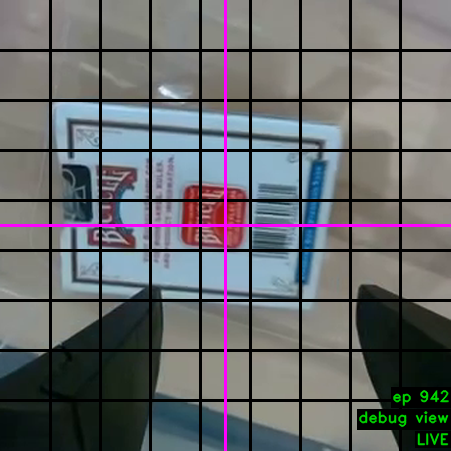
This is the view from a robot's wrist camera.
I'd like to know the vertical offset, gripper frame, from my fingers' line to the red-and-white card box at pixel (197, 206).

Up 1.4 centimeters.

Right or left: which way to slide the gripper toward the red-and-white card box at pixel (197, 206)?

Left.

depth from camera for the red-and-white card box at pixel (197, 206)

~14.6 centimeters.

